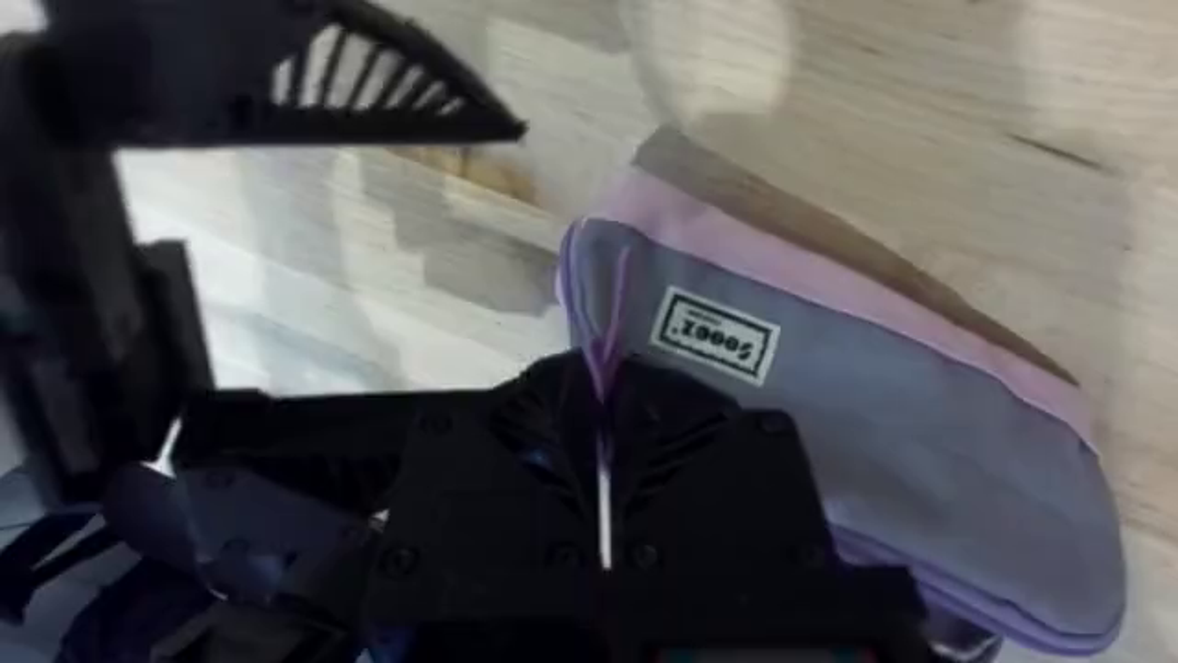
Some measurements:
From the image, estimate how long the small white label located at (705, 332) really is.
Approx. 4.0 cm
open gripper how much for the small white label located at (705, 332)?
Approx. 2.0 cm
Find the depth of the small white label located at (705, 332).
Approx. 22.0 cm
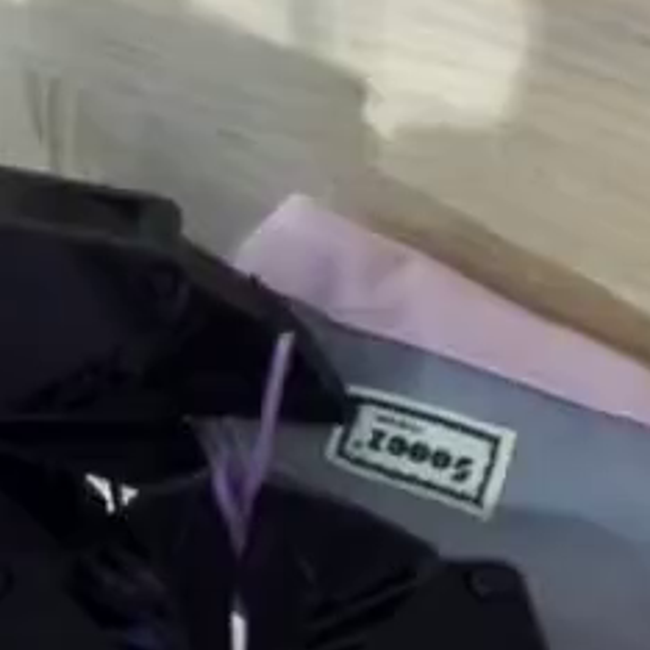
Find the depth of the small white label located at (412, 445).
Approx. 22.7 cm
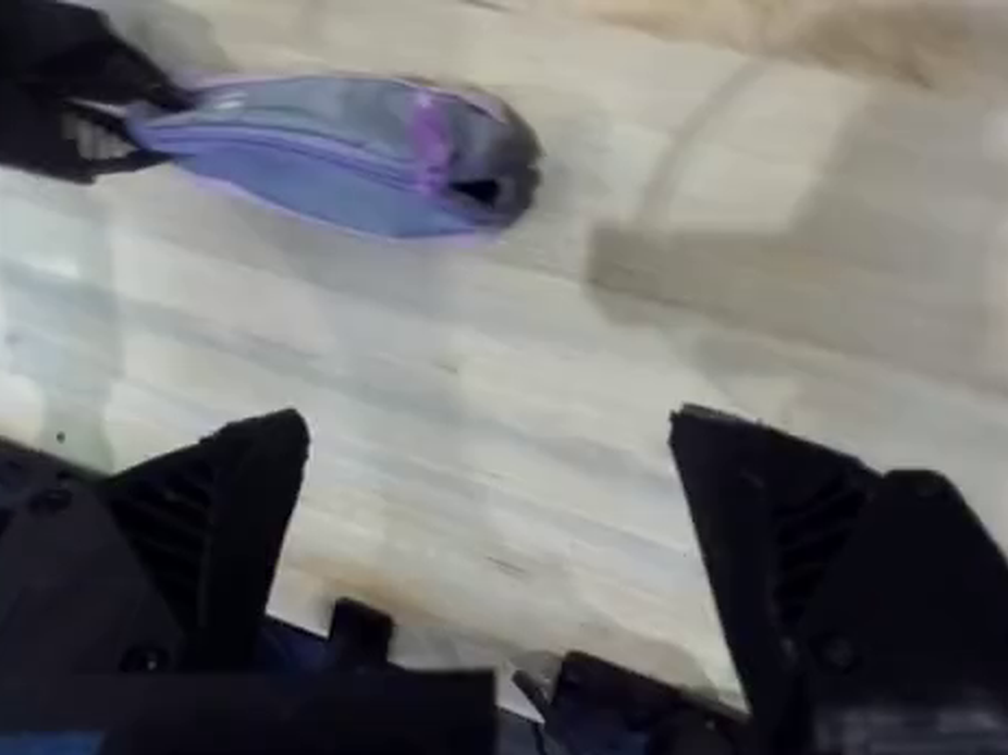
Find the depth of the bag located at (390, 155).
Approx. 37.8 cm
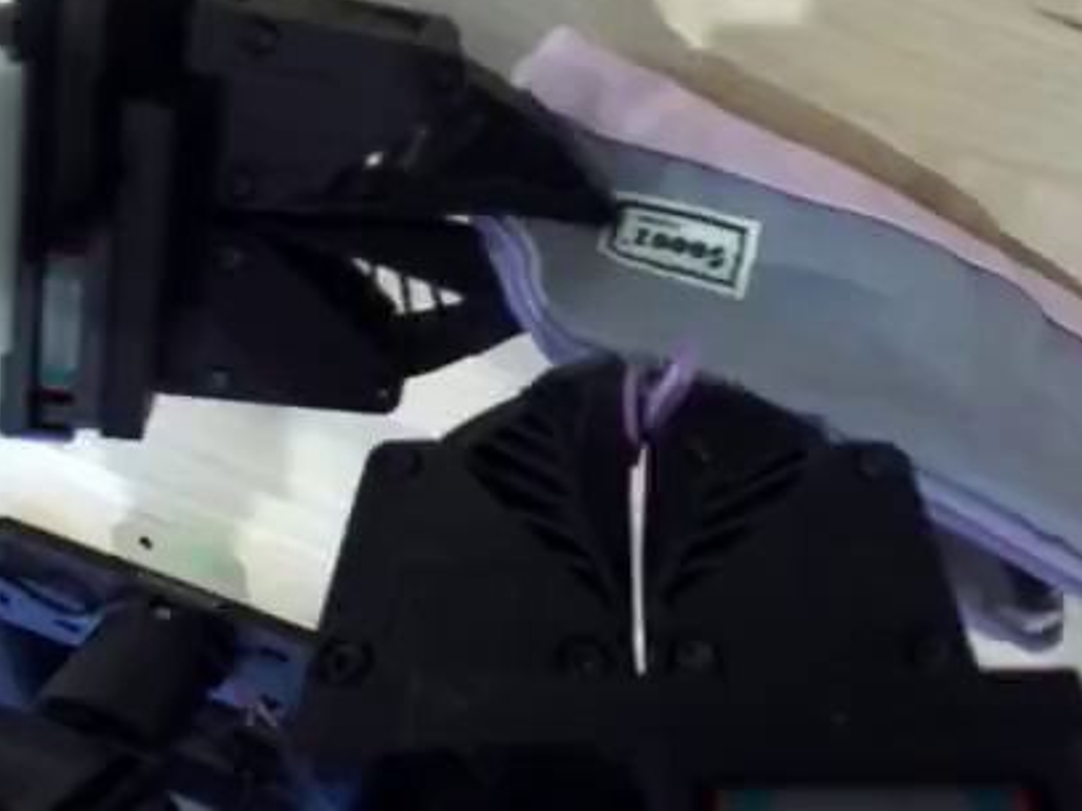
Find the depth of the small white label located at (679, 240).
Approx. 24.5 cm
